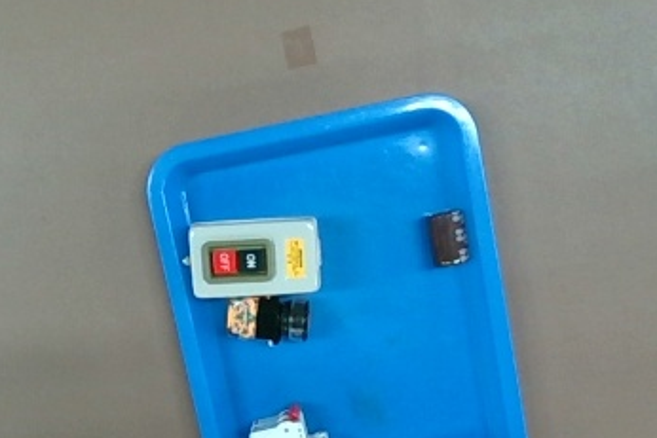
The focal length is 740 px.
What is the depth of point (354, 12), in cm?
58.3
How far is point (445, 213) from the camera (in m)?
0.58
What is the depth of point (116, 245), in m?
0.62
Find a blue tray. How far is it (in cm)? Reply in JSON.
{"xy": [405, 372], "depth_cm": 62.7}
